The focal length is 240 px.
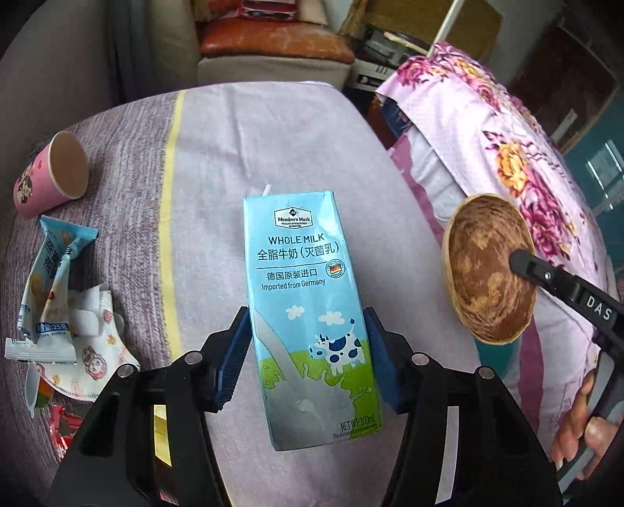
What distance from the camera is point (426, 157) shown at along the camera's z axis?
1.648 ft

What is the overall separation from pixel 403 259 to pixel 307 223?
0.434 ft

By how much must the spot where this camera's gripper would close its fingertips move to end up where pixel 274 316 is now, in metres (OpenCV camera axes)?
(-0.012, -0.009, -0.035)

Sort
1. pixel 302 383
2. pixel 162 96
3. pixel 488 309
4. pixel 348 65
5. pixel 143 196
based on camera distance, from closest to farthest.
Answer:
pixel 302 383 → pixel 488 309 → pixel 143 196 → pixel 162 96 → pixel 348 65

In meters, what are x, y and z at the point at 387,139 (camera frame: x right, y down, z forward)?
(0.275, -0.384, 0.704)

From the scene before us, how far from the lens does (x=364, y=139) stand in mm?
274

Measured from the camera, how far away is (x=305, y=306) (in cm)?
9.8

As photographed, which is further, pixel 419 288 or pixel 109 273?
pixel 419 288

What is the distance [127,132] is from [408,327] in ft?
1.20

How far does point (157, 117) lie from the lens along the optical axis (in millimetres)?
220

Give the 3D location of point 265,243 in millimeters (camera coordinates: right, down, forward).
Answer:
(-18, -5, 107)

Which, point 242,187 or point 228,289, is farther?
point 242,187

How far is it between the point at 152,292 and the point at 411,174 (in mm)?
607

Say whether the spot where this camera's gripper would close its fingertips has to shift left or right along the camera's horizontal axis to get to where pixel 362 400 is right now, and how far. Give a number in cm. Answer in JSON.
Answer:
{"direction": "right", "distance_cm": 2.4}

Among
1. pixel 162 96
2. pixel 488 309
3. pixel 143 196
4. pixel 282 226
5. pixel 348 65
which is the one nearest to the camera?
pixel 282 226

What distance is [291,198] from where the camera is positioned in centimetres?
11.7

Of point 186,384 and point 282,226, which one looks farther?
point 282,226

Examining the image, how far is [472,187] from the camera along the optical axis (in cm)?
39.1

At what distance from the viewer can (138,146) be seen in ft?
0.64

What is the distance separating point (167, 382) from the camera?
0.195 feet

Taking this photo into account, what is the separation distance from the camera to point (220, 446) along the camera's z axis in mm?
115

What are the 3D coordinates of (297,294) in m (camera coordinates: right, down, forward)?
(-0.003, 0.017, 0.100)

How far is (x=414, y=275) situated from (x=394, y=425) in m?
0.13

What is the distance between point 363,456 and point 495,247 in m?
0.19

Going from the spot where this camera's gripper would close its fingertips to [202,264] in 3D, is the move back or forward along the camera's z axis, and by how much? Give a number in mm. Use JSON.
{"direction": "forward", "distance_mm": 35}

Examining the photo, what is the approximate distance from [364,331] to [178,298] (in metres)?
0.13

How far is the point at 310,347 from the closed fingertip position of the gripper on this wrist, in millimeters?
39
